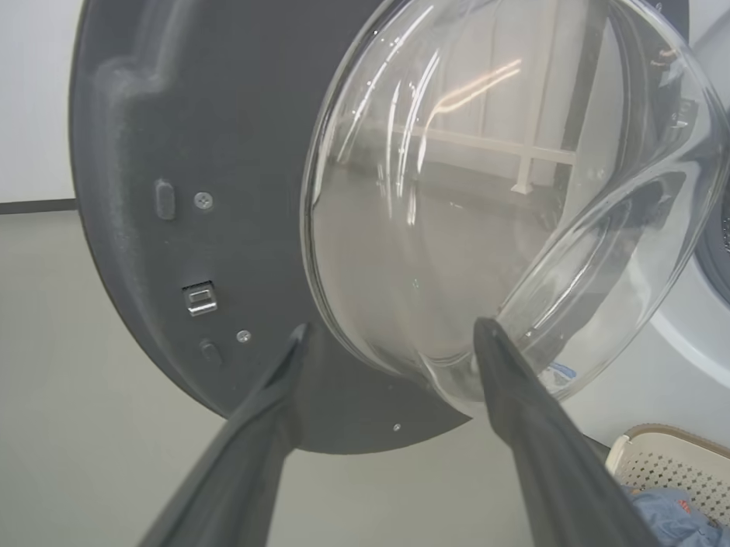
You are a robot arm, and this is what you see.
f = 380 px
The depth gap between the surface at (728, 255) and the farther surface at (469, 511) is 6.0 in.
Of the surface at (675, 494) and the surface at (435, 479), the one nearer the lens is the surface at (675, 494).
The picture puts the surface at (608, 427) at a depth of 20.8 in.
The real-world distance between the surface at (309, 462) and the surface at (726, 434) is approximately 21.7 in.
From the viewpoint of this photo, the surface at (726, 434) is 16.4 in away.
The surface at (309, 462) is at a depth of 23.1 in.
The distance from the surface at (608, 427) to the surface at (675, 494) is 4.7 in.
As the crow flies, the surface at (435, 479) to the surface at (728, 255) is 18.4 in.
